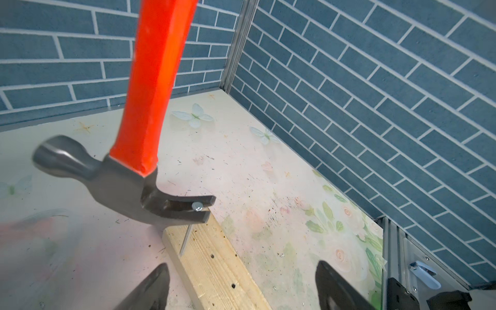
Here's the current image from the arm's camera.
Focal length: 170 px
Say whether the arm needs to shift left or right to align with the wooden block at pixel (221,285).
Left.

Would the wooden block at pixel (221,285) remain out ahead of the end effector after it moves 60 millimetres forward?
Yes.

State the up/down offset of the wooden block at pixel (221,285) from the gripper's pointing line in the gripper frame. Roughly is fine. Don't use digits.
Down: one hundred sixty millimetres.

